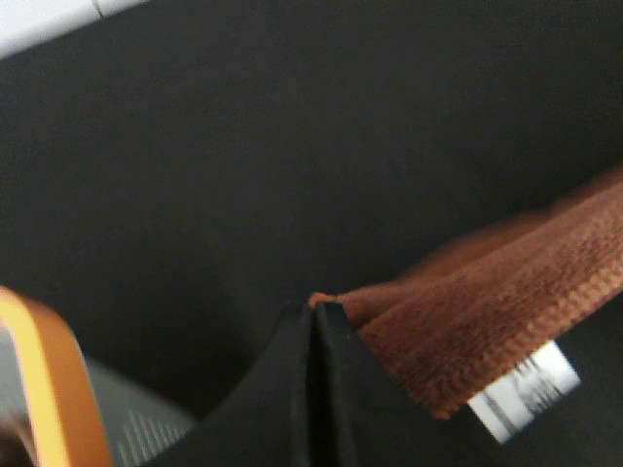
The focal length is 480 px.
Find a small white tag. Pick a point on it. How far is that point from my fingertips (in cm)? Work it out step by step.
Where the fingertips would meet: at (309, 338), depth ≈ 12.1 cm
Small white tag: at (522, 391), depth ≈ 30.6 cm
Forward = object depth - fingertip depth = 30.6 - 12.1 = 18.5 cm
Right of the fingertips ≈ 13.4 cm
Down from the fingertips ≈ 8.2 cm
Total distance = sqrt(forward^2 + right^2 + down^2) = sqrt(18.5^2 + 13.4^2 + 8.2^2) = 24.3 cm
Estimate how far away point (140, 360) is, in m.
0.38
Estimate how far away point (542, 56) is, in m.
0.47
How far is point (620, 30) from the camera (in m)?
0.47
